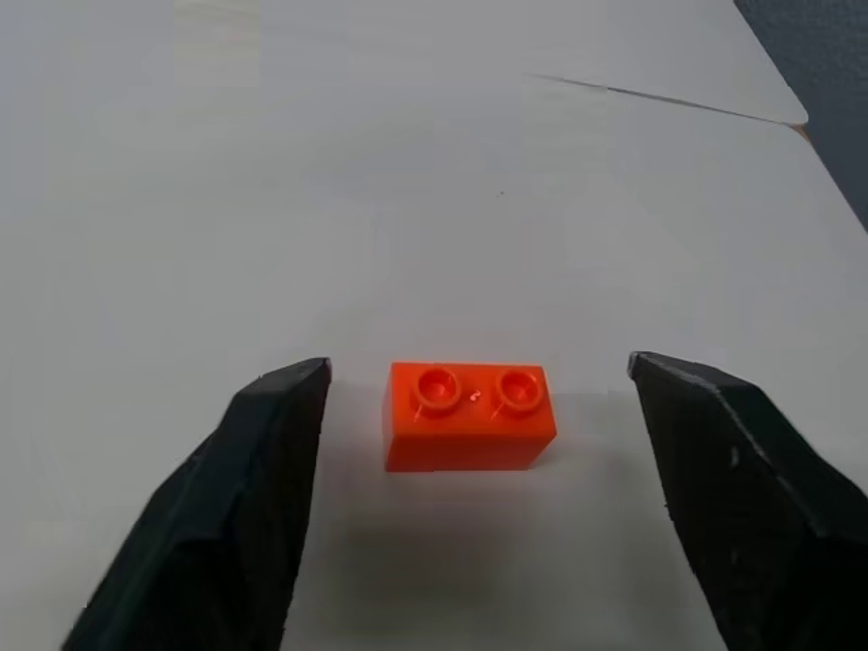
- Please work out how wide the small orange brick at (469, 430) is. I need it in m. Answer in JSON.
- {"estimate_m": 0.024}
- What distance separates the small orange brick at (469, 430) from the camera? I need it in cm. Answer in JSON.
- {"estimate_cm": 10.5}
